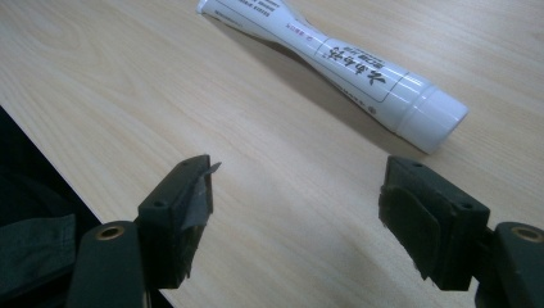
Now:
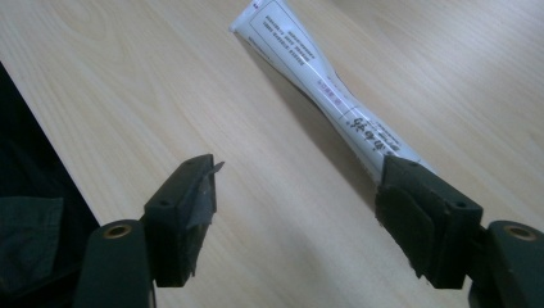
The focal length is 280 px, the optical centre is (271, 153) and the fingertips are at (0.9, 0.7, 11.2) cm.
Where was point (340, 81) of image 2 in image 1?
[311, 25]
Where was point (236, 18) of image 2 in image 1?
out of view
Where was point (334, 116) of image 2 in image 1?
[308, 53]
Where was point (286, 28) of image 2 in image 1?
out of view
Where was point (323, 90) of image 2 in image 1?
[293, 32]
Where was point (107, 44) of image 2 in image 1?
[82, 51]
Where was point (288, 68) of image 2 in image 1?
[255, 24]
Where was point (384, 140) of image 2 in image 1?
[365, 61]
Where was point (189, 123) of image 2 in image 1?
[170, 102]
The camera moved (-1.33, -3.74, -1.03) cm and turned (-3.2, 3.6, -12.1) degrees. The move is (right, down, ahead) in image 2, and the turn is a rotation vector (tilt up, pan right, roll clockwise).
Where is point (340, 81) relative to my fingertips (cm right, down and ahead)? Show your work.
In image 1: (311, 25)
Lens distortion: small
Without the rotation = (311, 25) rotated by (3.2, -3.6, 12.1) degrees = (322, 17)
Shift in y = 17 - 81 = -64 px
Pixels from centre = 17 - 153 = -136 px
Depth = (focal length * move down - pixels from centre * move ahead) / shift = (280 * (-3.74) - (-136) * (-1.03)) / (-64) = (-1047.2 - 140.08) / (-64) = -1187.28 / (-64) = 18.6 cm
Right of the camera = (x - centre x) * depth / focal length = (340 - 271) * 18.6 / 280 = 4.6 cm
Down from the camera = (y - centre y) * depth / focal length = (81 - 153) * 18.6 / 280 = -4.8 cm
Offset = (right, down, depth) - fingertips = (4.6, -4.8, 18.6) - (0.9, 0.7, 11.2) = (3.7, -5.5, 7.4) cm
Is that point where the fingertips would close? no
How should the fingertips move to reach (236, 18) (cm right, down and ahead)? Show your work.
In image 1: out of view, so can't triangulate
Depth: about 21.3 cm
Right of the camera = (x - centre x) * depth / focal length = (236 - 271) * 21.3 / 280 = -2.7 cm
Down from the camera = (y - centre y) * depth / focal length = (18 - 153) * 21.3 / 280 = -10.3 cm
Offset = (right, down, depth) - fingertips = (-2.7, -10.3, 21.3) - (0.9, 0.7, 11.2) = (-3.6, -11.0, 10.1) cm
Is that point where the fingertips would close? no
